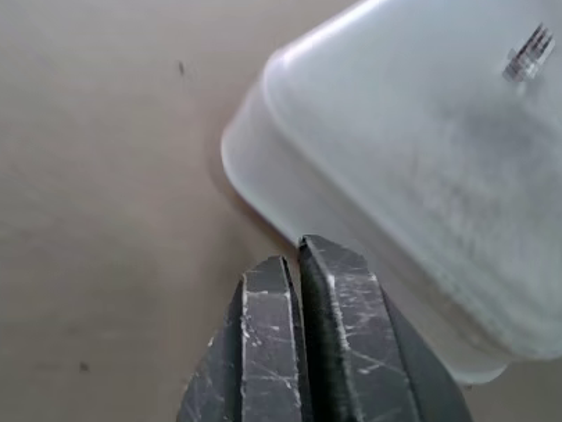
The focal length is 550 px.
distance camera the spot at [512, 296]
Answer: 4.6 inches
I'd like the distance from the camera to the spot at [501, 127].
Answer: 6.1 inches
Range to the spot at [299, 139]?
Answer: 5.2 inches
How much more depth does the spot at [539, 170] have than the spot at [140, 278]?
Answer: 1.9 inches
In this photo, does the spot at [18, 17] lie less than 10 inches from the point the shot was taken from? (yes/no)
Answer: yes
